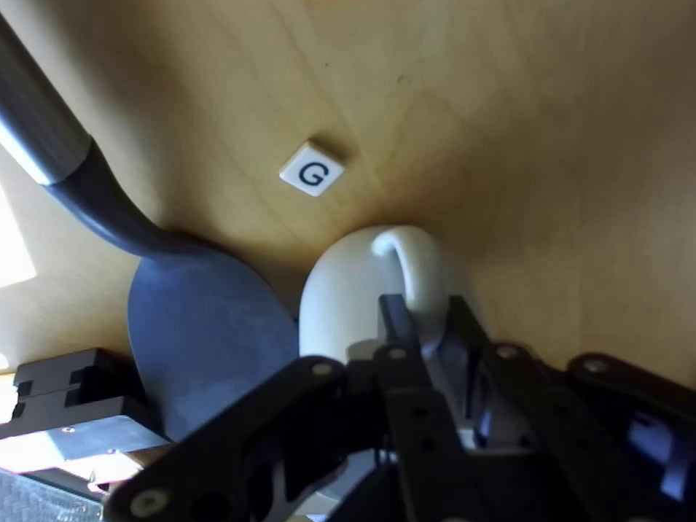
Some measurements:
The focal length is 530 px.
Please determine whether the mug at (337, 290) is closer to the camera than the point at (584, 329). Reply YES or NO.
YES.
Under 30 centimeters from the camera, the grey spatula at (202, 327)? Reply YES or NO.
YES.
Is it the point at (215, 212) or the point at (544, 81) that's closer to the camera?
The point at (544, 81).
